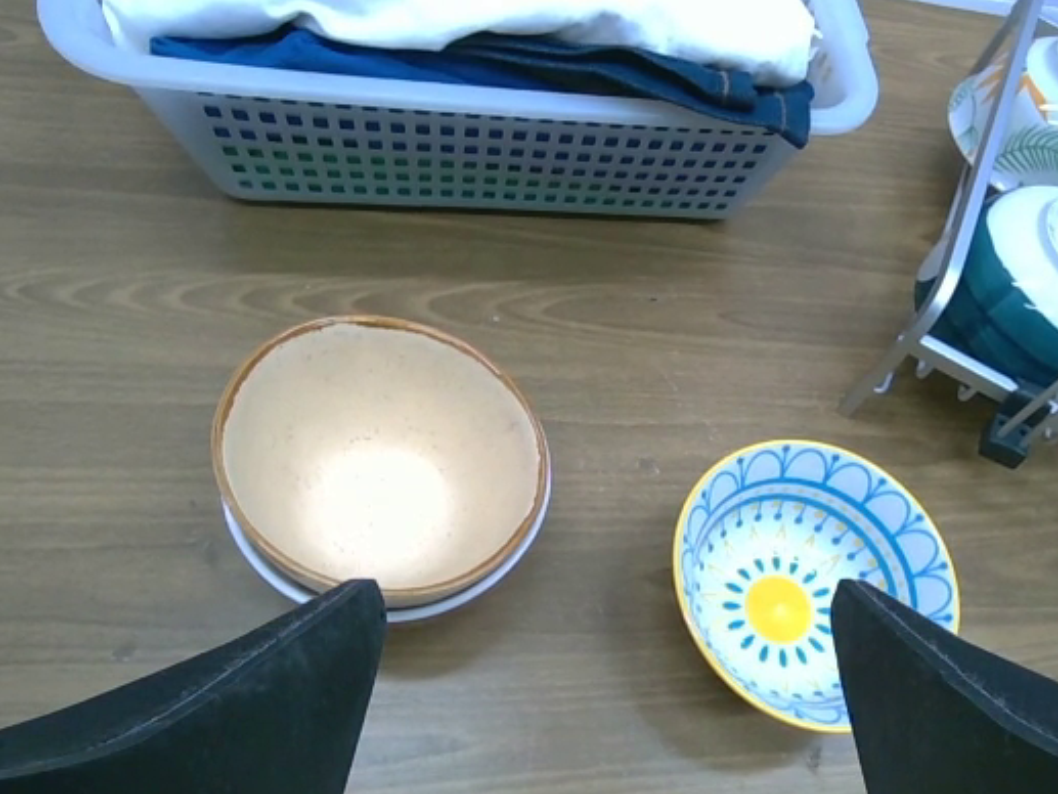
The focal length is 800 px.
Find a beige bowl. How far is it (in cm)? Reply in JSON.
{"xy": [377, 453], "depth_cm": 32.9}
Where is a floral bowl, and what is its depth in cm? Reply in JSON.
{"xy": [790, 518], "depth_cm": 36.8}
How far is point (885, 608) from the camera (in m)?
0.124
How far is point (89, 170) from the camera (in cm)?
39.0
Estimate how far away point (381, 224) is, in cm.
41.2
